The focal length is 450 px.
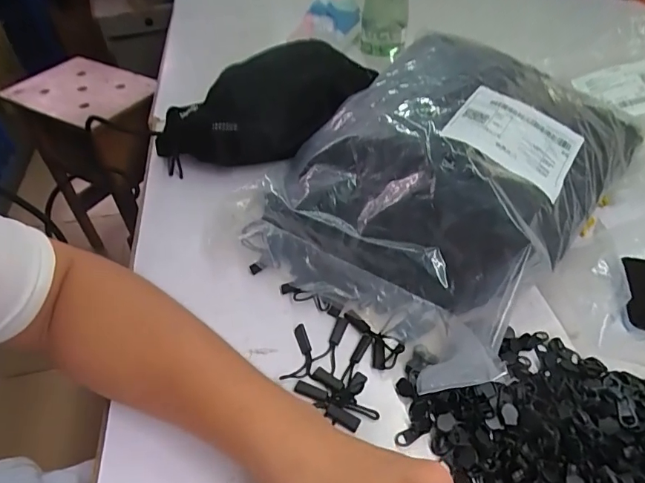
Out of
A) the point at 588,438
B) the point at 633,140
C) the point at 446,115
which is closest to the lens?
the point at 588,438

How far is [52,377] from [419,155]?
1.234 meters

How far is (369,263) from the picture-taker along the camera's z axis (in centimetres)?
35.7

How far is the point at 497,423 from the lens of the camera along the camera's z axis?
11.81 inches

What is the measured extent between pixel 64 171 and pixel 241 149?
988 mm

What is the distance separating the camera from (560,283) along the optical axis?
35.8 cm

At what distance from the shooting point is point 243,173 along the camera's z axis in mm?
483

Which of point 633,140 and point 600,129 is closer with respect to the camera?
point 600,129

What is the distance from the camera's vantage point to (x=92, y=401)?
120.2 cm

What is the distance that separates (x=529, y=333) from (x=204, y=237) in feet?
0.942

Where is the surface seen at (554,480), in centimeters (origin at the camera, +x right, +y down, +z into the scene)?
(13.7, 14.1, 26.8)

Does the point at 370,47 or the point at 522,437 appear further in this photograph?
the point at 370,47

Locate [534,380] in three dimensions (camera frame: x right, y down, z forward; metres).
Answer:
(0.150, 0.098, 0.320)

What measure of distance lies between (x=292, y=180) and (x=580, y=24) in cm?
83.4

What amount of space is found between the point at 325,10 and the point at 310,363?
544 millimetres

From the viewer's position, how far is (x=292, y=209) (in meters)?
0.367

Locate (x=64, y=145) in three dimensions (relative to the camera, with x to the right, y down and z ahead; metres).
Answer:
(-0.665, -0.247, 1.149)

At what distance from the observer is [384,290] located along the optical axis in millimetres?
340

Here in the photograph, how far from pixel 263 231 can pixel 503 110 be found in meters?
0.228

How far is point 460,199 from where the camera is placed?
30.6cm

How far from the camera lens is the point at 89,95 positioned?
109.2cm

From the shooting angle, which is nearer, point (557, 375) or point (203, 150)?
point (557, 375)

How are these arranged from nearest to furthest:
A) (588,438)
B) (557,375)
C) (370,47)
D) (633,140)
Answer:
(588,438)
(557,375)
(633,140)
(370,47)
